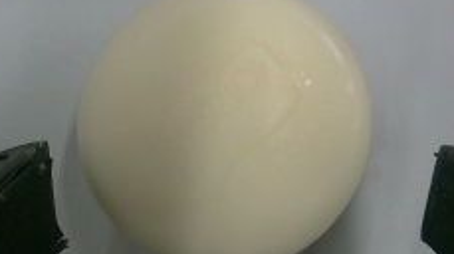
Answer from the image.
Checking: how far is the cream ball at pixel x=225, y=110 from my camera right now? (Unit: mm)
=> 90
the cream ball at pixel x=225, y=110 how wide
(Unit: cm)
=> 6.4
